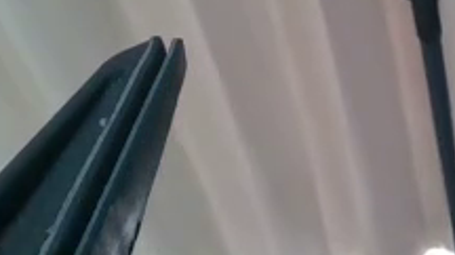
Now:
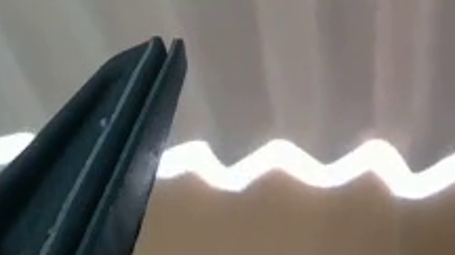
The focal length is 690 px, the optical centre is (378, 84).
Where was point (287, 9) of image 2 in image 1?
[225, 171]
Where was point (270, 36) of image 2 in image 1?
[215, 198]
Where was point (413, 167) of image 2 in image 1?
out of view
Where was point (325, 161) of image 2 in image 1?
out of view
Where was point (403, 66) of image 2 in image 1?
[344, 196]
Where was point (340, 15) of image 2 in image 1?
[275, 165]
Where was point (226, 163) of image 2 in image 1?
out of view
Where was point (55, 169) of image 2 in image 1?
on the gripper
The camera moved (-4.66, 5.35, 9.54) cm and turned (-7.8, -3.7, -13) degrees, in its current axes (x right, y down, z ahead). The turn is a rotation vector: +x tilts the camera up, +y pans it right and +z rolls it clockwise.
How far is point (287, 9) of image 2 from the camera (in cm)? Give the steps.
Match in image 1: (225, 171)
Lens distortion: small
With the camera's turn undone = (225, 171) rotated by (7.8, 3.7, 13) degrees = (267, 46)
Disparity in y = 46 − 9 = 37 px
Pixels from centre = 46 − 84 = -38 px
Depth = (focal length × move down − pixels from centre × move ahead) ÷ disparity = (690 × 5.35 − (-38) × 9.54) ÷ 37 = (3691.5 − (-362.52)) ÷ 37 = 4054.02 ÷ 37 = 109.6 cm
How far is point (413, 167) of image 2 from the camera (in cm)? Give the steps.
Match in image 1: out of view, so can't triangulate
Depth ≈ 130.1 cm
